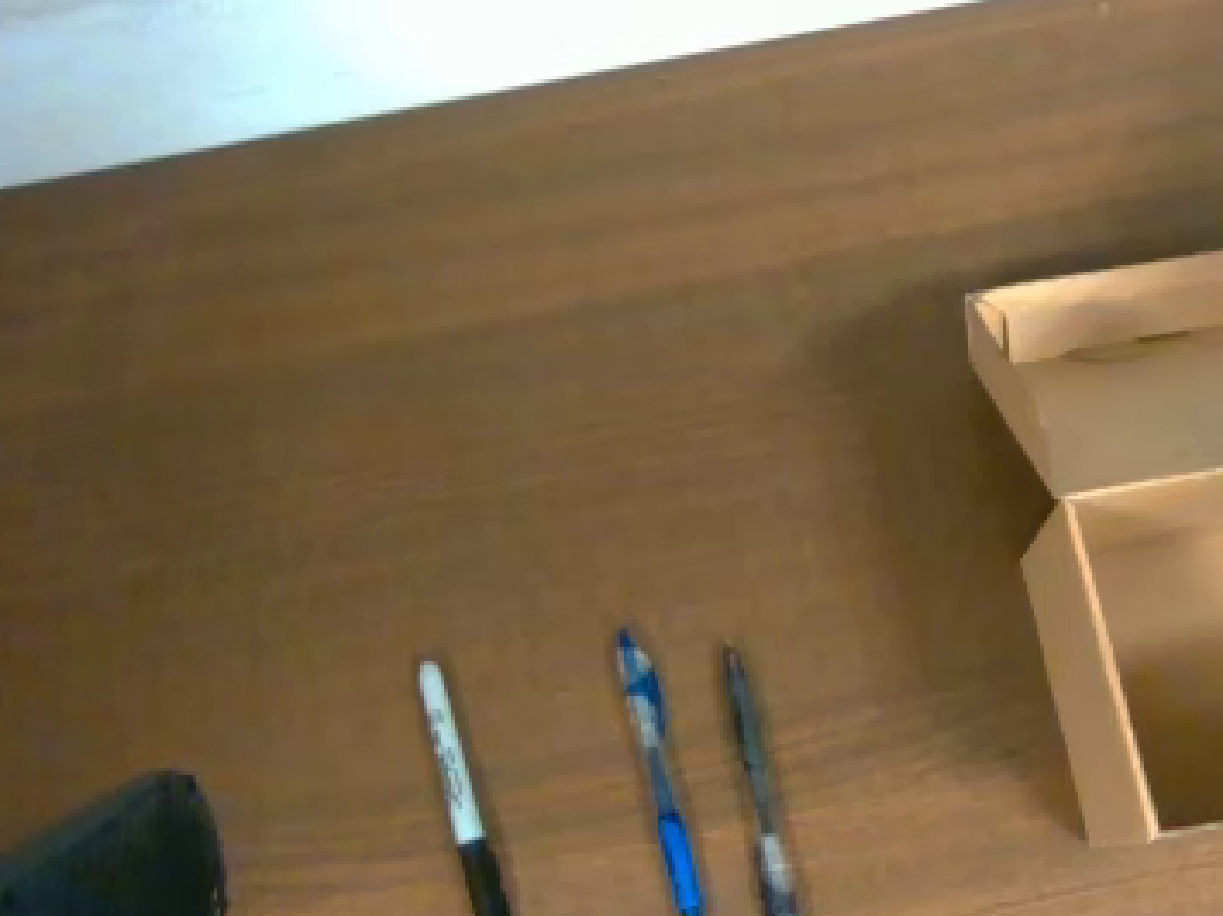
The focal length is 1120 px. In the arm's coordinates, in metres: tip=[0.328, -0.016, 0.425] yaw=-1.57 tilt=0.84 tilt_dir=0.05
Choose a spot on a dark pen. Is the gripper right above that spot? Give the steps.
Dark pen: at (769, 859)
Where the gripper would land: (830, 867)
Gap right in the image ≈ -0.027 m
Gap up in the image ≈ 0.003 m
Image right, in the arm's axes = (cos(yaw), sin(yaw)) = (cos(-1.57), sin(-1.57)) = (0.001, -1.000)
Image up, in the arm's axes = (-sin(yaw), cos(yaw)) = (1.000, 0.001)
Move = gap right × image right + gap up × image up = -0.027 × (0.001, -1.000) + 0.003 × (1.000, 0.001) = (0.003, 0.027) m
Goal = tip + move = (0.328, -0.016) + (0.003, 0.027) = (0.331, 0.011) m
Length of the move = √(0.003² + 0.027²) = 0.027 m
Lined up (within 0.02 m)? 0.027 ≥ 0.02, so no
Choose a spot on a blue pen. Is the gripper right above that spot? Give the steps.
Blue pen: at (642, 687)
Where the gripper would land: (830, 867)
Gap right in the image ≈ -0.088 m
Gap up in the image ≈ 0.080 m
Image right, in the arm's axes = (cos(yaw), sin(yaw)) = (cos(-1.57), sin(-1.57)) = (0.001, -1.000)
Image up, in the arm's axes = (-sin(yaw), cos(yaw)) = (1.000, 0.001)
Move = gap right × image right + gap up × image up = -0.088 × (0.001, -1.000) + 0.080 × (1.000, 0.001) = (0.080, 0.088) m
Goal = tip + move = (0.328, -0.016) + (0.080, 0.088) = (0.408, 0.072) m
Length of the move = √(0.080² + 0.088²) = 0.119 m
Lined up (within 0.02 m)? 0.119 ≥ 0.02, so no
